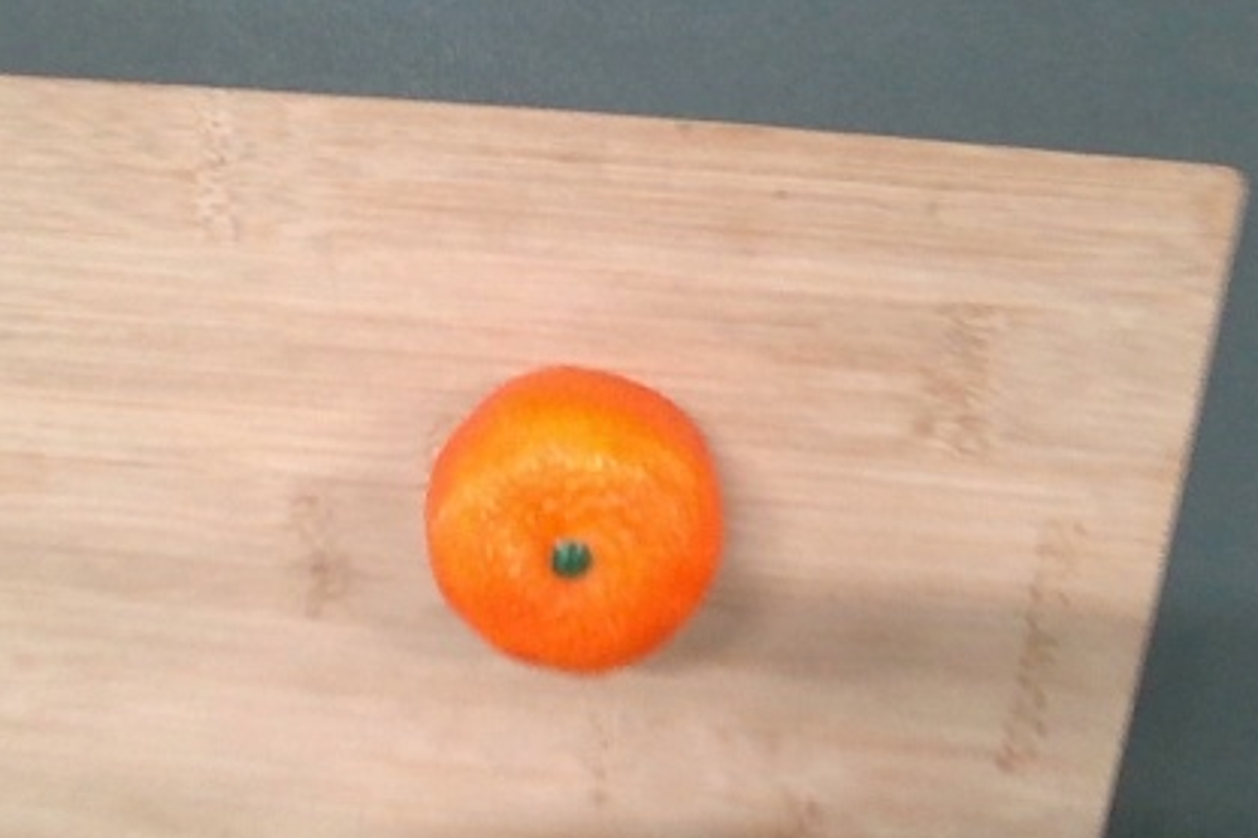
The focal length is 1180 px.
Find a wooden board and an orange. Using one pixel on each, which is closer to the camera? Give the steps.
Wooden board: at (192, 325), depth ~ 29.0 cm
Orange: at (573, 521), depth ~ 24.1 cm
Depths: 24.1 < 29.0
Closer to the camera: orange
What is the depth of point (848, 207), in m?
0.27
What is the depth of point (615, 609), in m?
0.25
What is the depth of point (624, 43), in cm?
27.6
